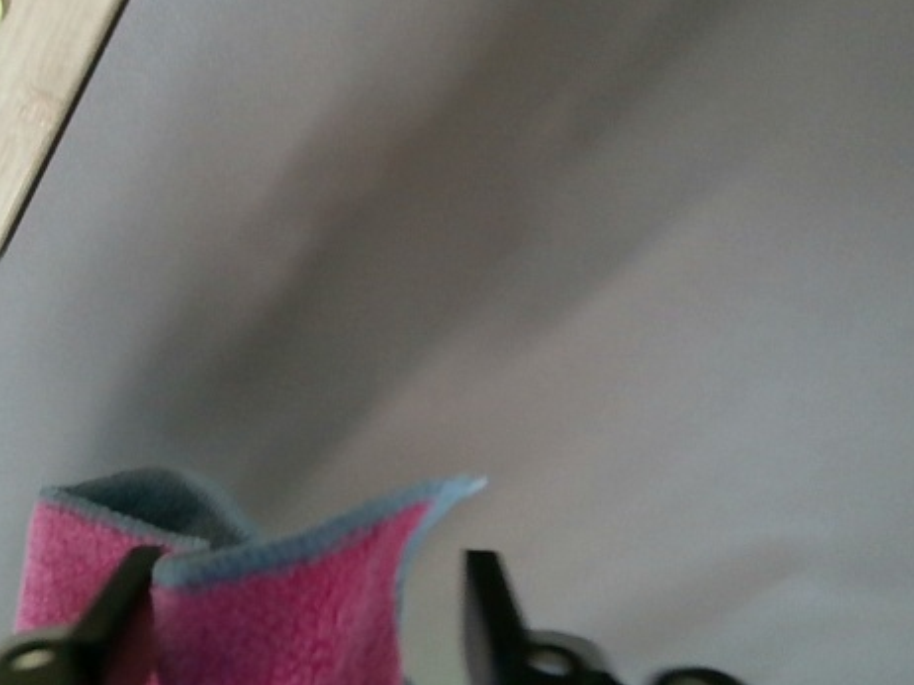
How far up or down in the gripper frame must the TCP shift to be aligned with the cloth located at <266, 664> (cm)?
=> 0.3 centimetres down
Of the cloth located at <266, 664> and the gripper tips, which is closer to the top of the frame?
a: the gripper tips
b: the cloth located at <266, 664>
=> a
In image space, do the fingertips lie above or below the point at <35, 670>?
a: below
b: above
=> b
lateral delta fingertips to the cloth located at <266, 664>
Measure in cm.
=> 0.8 centimetres left
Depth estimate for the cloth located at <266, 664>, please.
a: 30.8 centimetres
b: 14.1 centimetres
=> b
